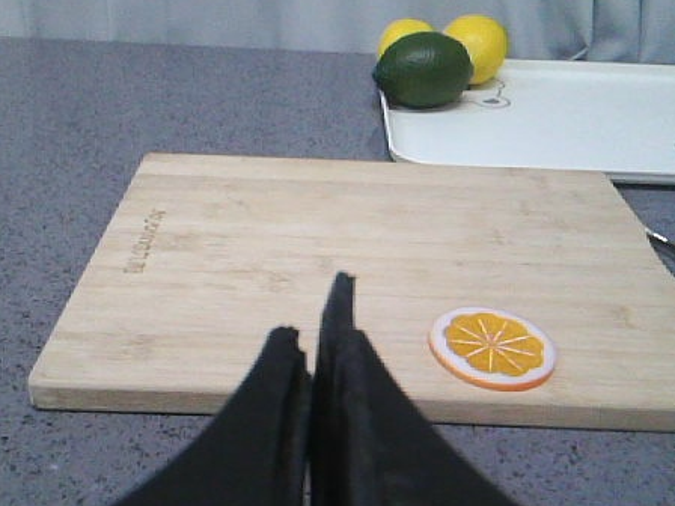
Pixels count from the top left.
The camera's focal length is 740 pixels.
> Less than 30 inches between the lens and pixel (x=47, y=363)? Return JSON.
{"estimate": true}
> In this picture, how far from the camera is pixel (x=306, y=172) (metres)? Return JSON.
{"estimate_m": 0.513}
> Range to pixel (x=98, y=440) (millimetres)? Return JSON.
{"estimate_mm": 318}
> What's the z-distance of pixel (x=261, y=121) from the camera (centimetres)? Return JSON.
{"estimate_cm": 63.4}
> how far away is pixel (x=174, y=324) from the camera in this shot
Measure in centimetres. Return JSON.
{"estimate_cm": 36.2}
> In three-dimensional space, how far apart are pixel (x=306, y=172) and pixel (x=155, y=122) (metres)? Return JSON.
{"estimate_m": 0.179}
